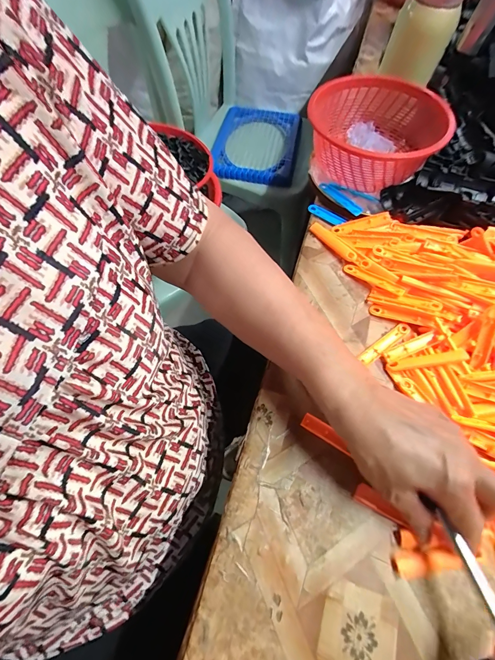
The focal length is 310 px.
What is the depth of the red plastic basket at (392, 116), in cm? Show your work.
Edges: (308, 120), (455, 120)
Real span ≈ 20.6 cm
Span in pixels = 455 − 308 = 147 px
Distance = focal length × real span / span in pixels = 310 × 20.6 / 147 = 43.4 cm
